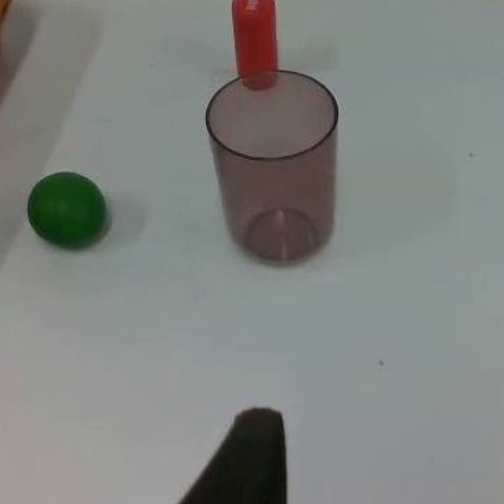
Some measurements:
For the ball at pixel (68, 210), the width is 4.6 centimeters.
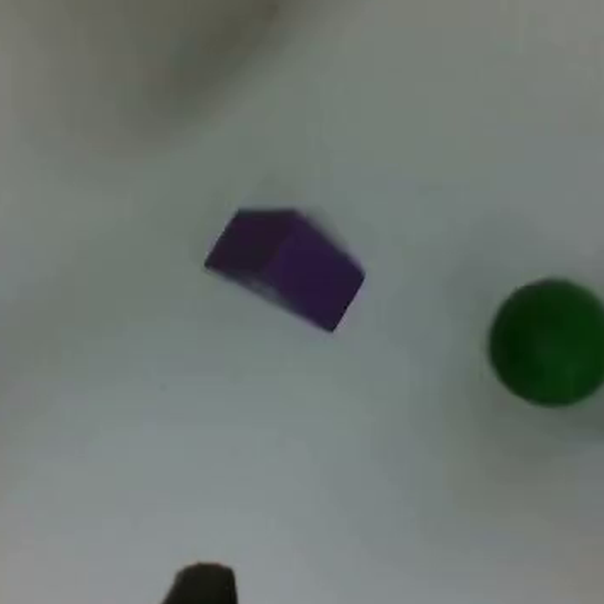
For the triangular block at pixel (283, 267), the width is 3.3 centimeters.
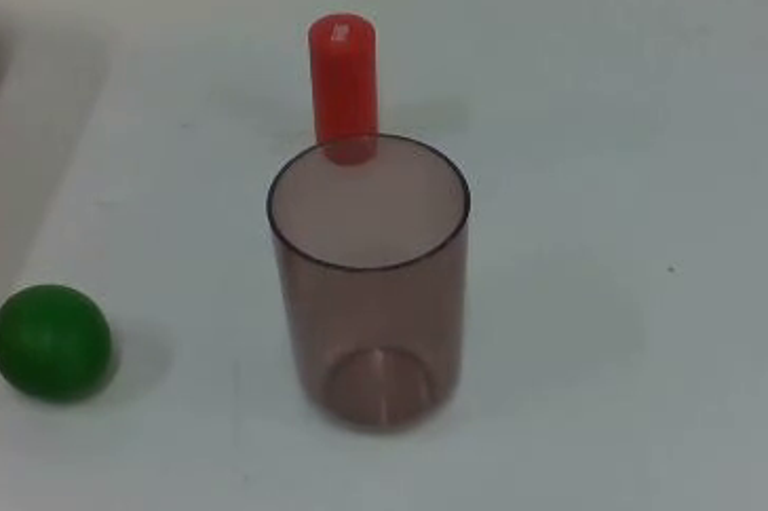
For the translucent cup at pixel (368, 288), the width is 6.3 centimeters.
